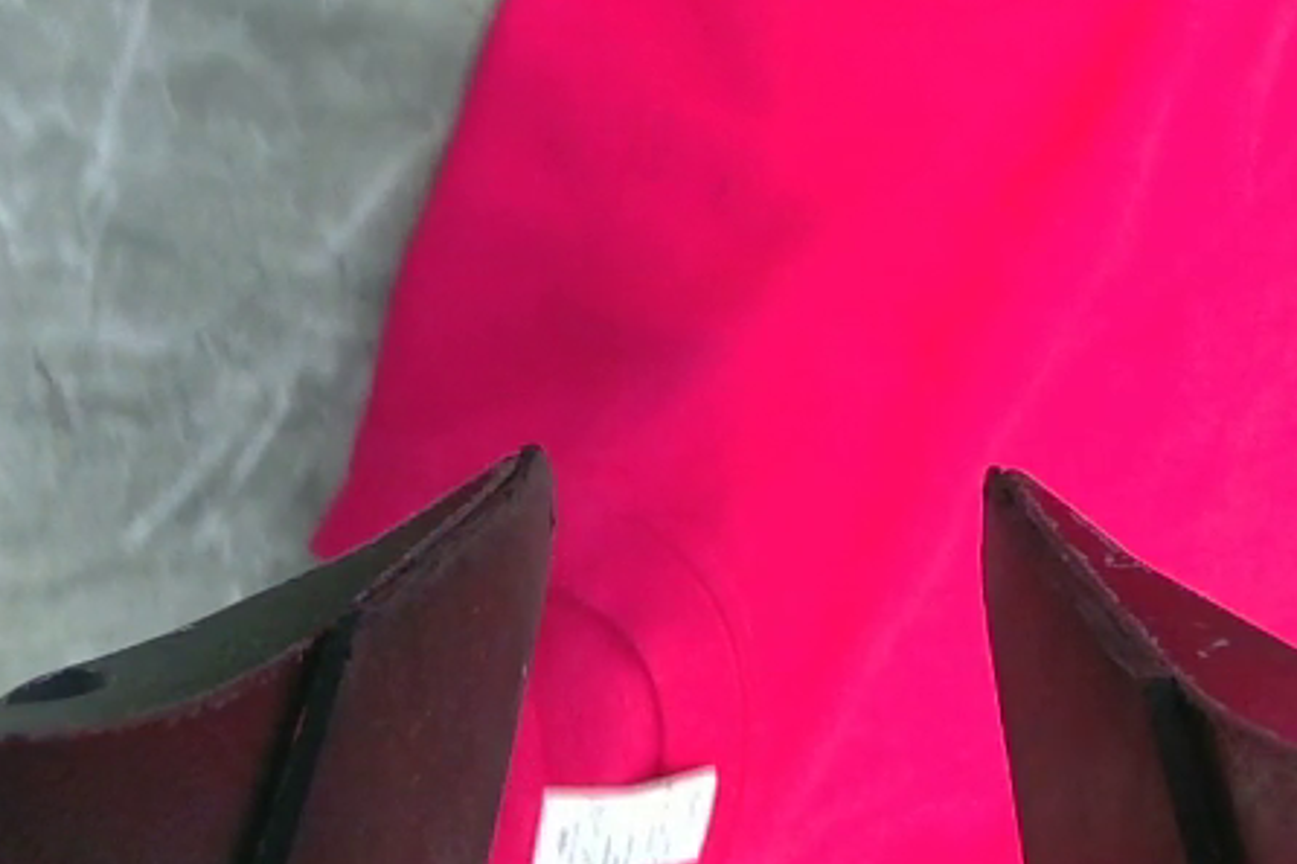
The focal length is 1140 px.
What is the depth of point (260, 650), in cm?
8.3
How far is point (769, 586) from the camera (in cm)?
26.2
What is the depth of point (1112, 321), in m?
0.29
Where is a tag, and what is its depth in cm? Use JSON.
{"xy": [603, 839], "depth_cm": 25.6}
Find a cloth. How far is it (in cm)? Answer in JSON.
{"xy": [978, 85], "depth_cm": 24.8}
